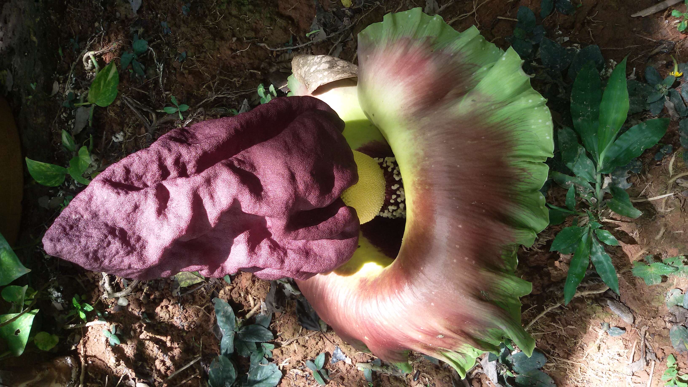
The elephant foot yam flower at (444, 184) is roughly 25.7 centimetres across.
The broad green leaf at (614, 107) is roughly 2.9 centimetres across.
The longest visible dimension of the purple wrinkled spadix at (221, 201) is 21.2 centimetres.
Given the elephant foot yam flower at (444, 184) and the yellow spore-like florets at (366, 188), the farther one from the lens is the yellow spore-like florets.
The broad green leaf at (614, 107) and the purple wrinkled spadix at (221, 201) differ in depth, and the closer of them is the purple wrinkled spadix.
